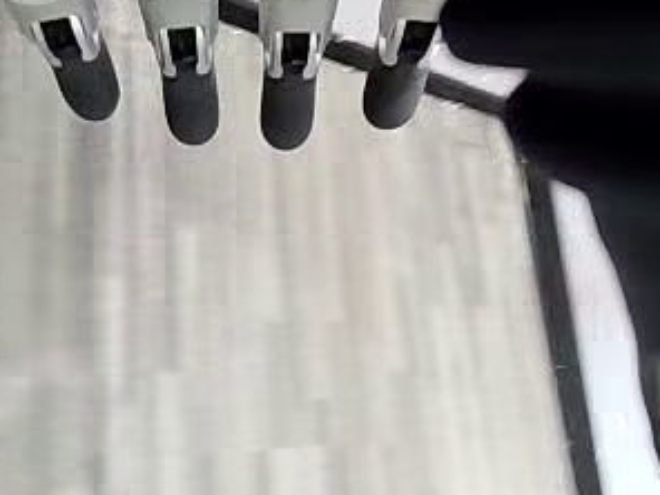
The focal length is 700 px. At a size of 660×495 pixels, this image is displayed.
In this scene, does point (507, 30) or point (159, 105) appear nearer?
point (507, 30)

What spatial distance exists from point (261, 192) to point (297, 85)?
703 millimetres

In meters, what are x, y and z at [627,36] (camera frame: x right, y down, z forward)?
(0.027, -0.019, 0.067)

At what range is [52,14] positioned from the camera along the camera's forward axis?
0.412ft

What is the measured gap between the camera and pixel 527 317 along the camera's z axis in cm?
116.5

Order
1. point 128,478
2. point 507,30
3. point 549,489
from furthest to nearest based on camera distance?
point 549,489 > point 128,478 > point 507,30

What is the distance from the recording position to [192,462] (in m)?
0.703

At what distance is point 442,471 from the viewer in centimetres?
94.9

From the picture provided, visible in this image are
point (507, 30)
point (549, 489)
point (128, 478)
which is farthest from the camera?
point (549, 489)

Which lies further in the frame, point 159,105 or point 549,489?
point 549,489

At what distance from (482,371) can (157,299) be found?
53.9 cm

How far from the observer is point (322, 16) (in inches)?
5.60

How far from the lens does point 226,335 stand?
76.7cm

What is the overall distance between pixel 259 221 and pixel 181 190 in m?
0.111

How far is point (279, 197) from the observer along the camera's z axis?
0.875 meters

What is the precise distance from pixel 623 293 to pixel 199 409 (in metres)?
0.674

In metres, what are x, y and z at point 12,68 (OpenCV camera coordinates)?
(-0.320, -0.181, 0.669)

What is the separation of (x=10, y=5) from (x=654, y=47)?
0.351ft

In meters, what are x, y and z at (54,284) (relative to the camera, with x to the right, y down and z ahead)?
(-0.265, 0.036, 0.645)

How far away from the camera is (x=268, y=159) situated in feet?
2.875

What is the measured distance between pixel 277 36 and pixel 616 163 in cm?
8.9

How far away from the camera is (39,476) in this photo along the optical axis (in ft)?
1.946

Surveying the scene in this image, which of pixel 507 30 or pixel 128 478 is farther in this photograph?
pixel 128 478
